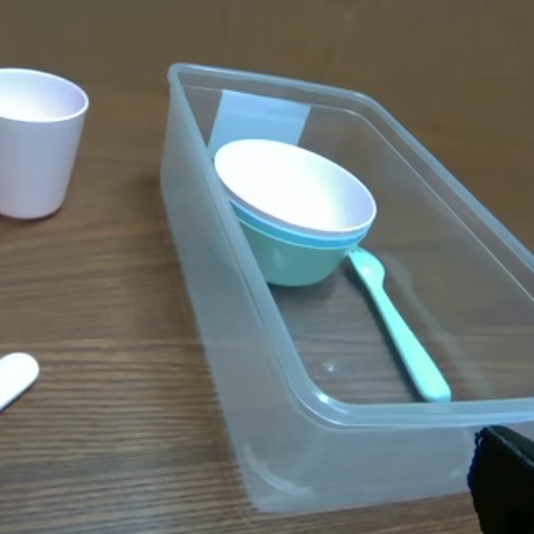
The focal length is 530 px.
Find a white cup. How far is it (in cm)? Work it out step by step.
Position in the image: (25, 105)
Endpoints: (26, 69), (26, 218)
Size in pixels = 218 - 69 = 149 px
True size ≈ 10.2 cm
Distance = focal length · true size / size in pixels = 530 · 10.2 / 149 = 36.3 cm
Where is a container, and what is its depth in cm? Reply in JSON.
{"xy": [341, 444], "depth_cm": 19.8}
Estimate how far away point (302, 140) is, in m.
0.467
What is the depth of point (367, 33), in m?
0.637
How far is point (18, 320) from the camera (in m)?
0.305
